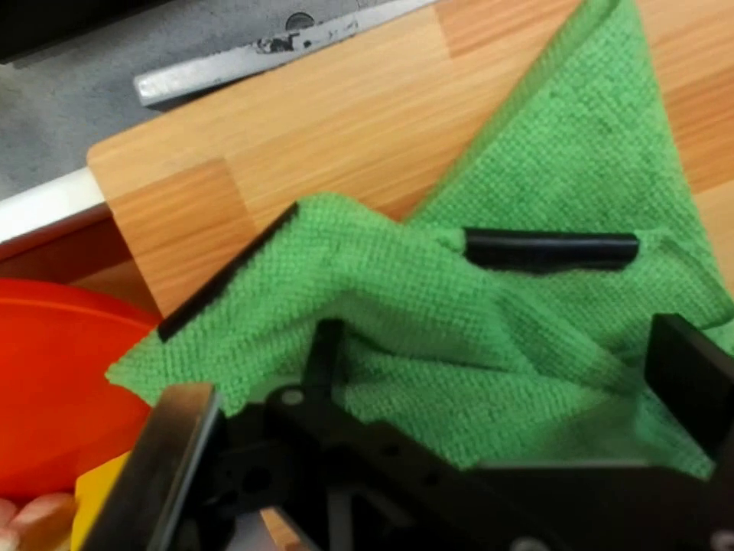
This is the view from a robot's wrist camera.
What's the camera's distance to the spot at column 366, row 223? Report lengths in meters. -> I'd estimate 0.151 m.
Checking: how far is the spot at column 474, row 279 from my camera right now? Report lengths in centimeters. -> Estimated at 14.6 cm.
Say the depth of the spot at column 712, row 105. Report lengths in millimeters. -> The camera is 155 mm from the spot at column 712, row 105.
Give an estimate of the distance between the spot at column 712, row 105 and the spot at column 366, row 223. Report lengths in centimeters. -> 10.5 cm
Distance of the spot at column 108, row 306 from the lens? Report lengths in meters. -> I'd estimate 0.189 m.
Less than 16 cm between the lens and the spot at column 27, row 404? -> nope
